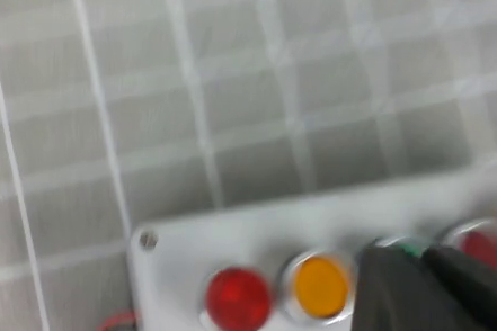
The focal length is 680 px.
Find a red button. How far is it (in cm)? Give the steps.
Location: (238, 292)
Edges: (205, 301), (271, 301)
Size in pixels = 271 − 205 = 66 px
Physical size ≈ 2.6 cm
Depth = focal length × physical size ÷ size in pixels = 680 × 2.6 ÷ 66 = 26.8 cm
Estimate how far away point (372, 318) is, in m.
0.106
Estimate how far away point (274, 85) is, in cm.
38.5
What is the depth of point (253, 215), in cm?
30.2
